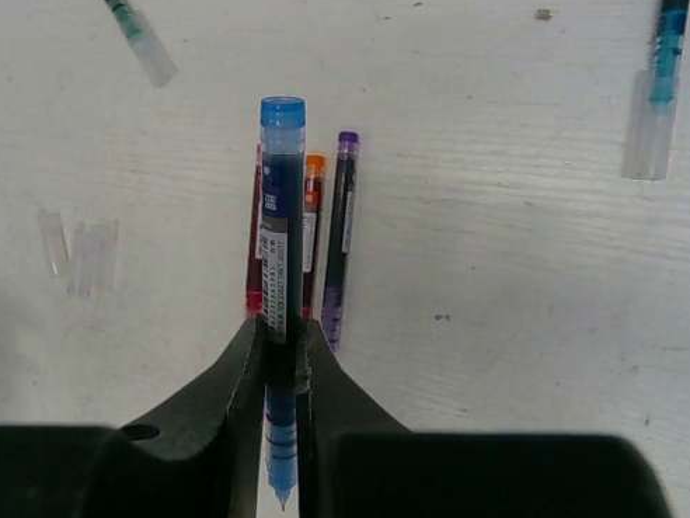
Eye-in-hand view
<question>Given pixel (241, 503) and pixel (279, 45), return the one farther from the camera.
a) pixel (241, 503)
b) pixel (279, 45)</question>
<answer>b)</answer>
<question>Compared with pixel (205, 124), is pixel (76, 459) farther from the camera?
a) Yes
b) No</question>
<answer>b)</answer>
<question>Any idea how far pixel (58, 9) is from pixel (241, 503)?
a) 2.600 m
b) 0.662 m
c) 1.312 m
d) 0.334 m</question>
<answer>d)</answer>
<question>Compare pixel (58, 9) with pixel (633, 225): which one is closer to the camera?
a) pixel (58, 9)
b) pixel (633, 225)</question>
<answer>b)</answer>
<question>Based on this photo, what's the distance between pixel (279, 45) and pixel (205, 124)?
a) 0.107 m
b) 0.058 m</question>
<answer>b)</answer>
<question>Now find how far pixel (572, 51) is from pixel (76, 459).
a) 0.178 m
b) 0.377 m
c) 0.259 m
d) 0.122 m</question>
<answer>c)</answer>
